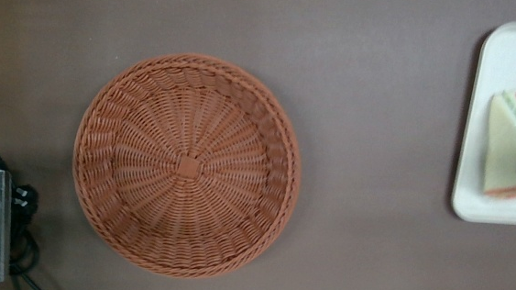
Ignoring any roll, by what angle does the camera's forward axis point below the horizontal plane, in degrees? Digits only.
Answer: 82
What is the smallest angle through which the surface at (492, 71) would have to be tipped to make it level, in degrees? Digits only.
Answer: 2
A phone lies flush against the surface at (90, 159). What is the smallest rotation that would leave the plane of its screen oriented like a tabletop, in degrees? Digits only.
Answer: 60
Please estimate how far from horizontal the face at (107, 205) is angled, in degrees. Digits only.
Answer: 61
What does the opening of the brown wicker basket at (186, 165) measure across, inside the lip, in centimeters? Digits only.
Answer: 27.2
